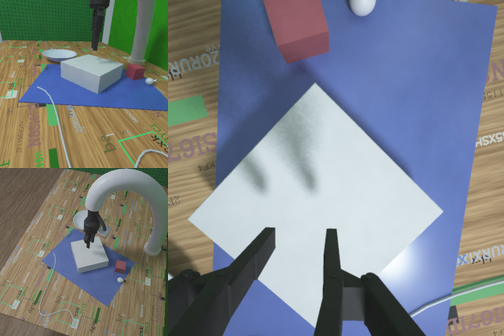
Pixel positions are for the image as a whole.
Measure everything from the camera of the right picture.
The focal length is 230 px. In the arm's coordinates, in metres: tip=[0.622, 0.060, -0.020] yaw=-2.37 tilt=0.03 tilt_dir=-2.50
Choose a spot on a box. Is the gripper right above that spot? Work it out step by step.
Box: pixel (315, 195)
Going straight down, the gripper lands at: (307, 216)
Error right in the image ≈ 0.007 m
Error up in the image ≈ 0.018 m
Image right, in the arm's axes = (cos(yaw), sin(yaw)) = (cos(-2.37), sin(-2.37)) = (-0.717, -0.697)
Image up, in the arm's axes = (-sin(yaw), cos(yaw)) = (0.697, -0.717)
Move = error right * image right + error up * image up = 0.007 * (-0.717, -0.697) + 0.018 * (0.697, -0.717) = (0.008, -0.018) m
Target = tip + move = (0.622, 0.060) + (0.008, -0.018) = (0.630, 0.042) m
Length of the move = sqrt(0.008^2 + (-0.018)^2) = 0.01970 m
Lined up (within 0.02 m)? 0.01970 < 0.02, so yes
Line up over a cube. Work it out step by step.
Cube: pixel (298, 28)
Going straight down, the gripper lands at: (307, 216)
Error right in the image ≈ -0.009 m
Error up in the image ≈ 0.163 m
Image right, in the arm's axes = (cos(yaw), sin(yaw)) = (cos(-2.37), sin(-2.37)) = (-0.717, -0.697)
Image up, in the arm's axes = (-sin(yaw), cos(yaw)) = (0.697, -0.717)
Move = error right * image right + error up * image up = -0.009 * (-0.717, -0.697) + 0.163 * (0.697, -0.717) = (0.120, -0.111) m
Target = tip + move = (0.622, 0.060) + (0.120, -0.111) = (0.742, -0.051) m
Length of the move = sqrt(0.120^2 + (-0.111)^2) = 0.163 m
Lined up before the move (within 0.02 m)? 0.163 >= 0.02, so no
